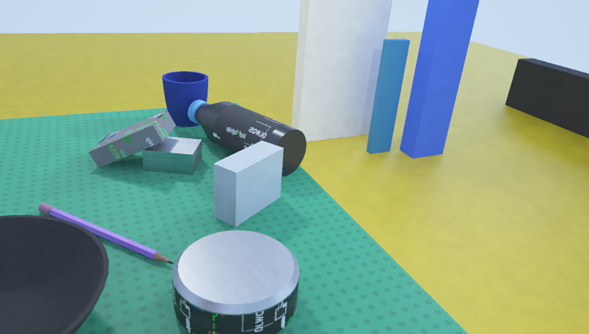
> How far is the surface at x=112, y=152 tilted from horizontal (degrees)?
90
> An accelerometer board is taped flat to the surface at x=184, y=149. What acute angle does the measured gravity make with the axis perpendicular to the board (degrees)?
0
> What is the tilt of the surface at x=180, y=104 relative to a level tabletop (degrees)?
84
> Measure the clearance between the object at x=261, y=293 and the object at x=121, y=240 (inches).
0.8
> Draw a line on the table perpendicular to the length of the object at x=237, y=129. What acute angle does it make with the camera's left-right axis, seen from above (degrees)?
49
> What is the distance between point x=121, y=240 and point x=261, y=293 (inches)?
5.8
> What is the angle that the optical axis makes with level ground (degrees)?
26
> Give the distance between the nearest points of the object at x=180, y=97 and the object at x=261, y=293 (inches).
11.5
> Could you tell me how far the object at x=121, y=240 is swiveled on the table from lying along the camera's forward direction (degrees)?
65
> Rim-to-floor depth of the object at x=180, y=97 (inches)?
2.3
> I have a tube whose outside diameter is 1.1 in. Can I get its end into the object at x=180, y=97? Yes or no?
yes
